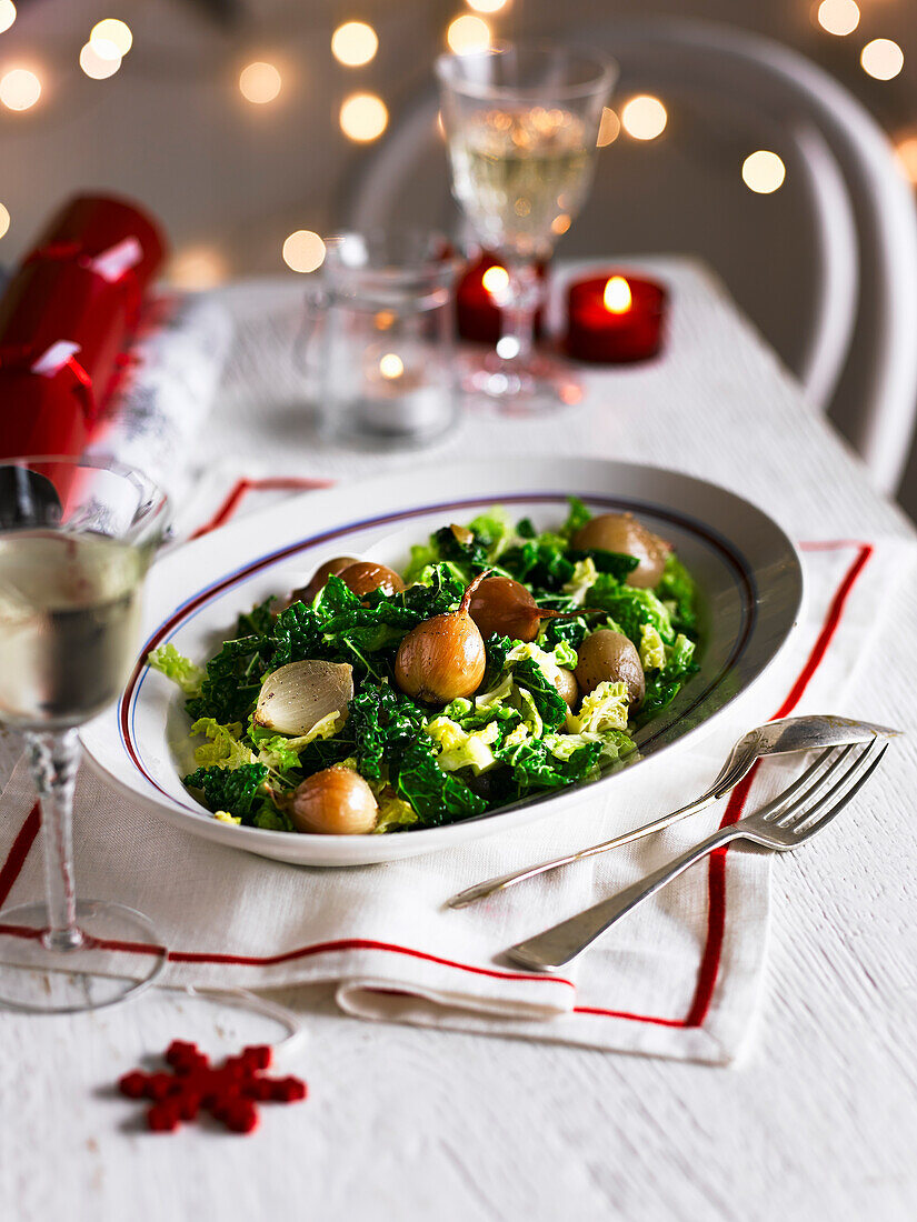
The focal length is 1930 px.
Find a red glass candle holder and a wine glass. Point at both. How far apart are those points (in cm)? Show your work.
Red glass candle holder: at (615, 319), depth ~ 99.0 cm
Wine glass: at (521, 186), depth ~ 91.3 cm
Difference across the image ~ 7.2 cm
Depth difference = 99.0 - 91.3 = 7.7 cm
Distance = sqrt(difference across the image**2 + depth difference**2) = sqrt(7.2**2 + 7.7**2) = 10.5 cm
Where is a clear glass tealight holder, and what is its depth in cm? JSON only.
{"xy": [384, 340], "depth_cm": 92.3}
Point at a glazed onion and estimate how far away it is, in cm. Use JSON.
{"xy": [442, 655], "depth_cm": 65.4}
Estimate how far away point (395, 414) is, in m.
0.914
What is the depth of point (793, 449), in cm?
91.2
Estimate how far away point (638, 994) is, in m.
0.608
